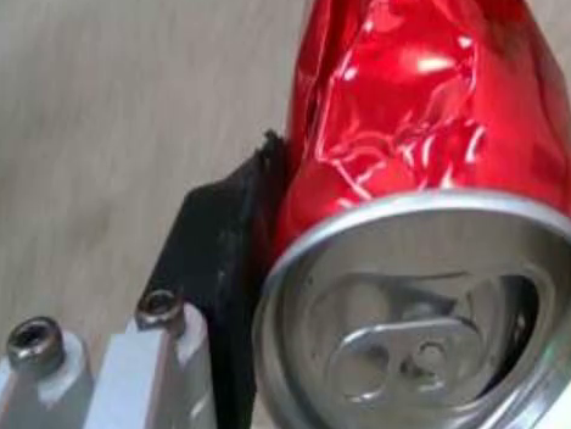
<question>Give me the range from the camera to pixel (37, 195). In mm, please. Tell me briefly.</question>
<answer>Seen from the camera, pixel (37, 195) lies at a depth of 399 mm.</answer>
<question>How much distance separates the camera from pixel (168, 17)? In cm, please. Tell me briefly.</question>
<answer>The depth of pixel (168, 17) is 44.4 cm.</answer>
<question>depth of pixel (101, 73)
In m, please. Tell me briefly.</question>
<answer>In this image, the depth of pixel (101, 73) is roughly 0.434 m.</answer>
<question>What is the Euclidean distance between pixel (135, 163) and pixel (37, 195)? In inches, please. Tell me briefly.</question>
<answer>The real-world distance between pixel (135, 163) and pixel (37, 195) is approximately 2.6 in.</answer>
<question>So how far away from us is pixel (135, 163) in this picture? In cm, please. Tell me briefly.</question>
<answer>Seen from the camera, pixel (135, 163) lies at a depth of 38.8 cm.</answer>
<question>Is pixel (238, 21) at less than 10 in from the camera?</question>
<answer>No.</answer>
